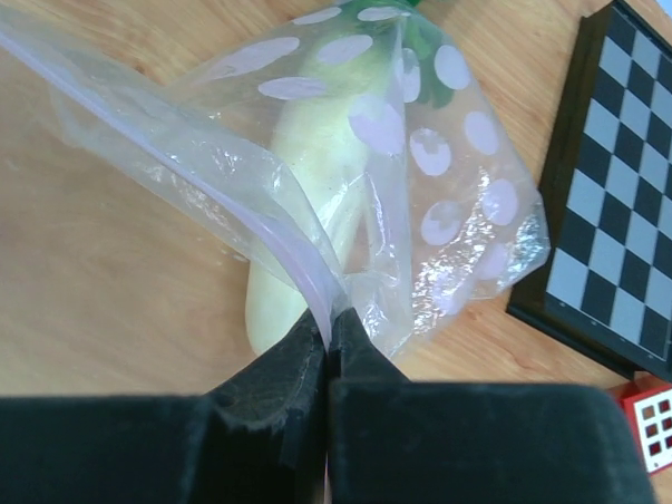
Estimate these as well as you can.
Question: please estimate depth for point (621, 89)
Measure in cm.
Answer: 41.1 centimeters.

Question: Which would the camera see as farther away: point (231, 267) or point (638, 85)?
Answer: Point (638, 85).

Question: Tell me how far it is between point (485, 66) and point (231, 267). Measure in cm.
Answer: 27.5 centimeters.

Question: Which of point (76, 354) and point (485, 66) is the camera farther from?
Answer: Point (485, 66).

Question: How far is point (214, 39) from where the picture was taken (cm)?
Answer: 30.5 centimeters.

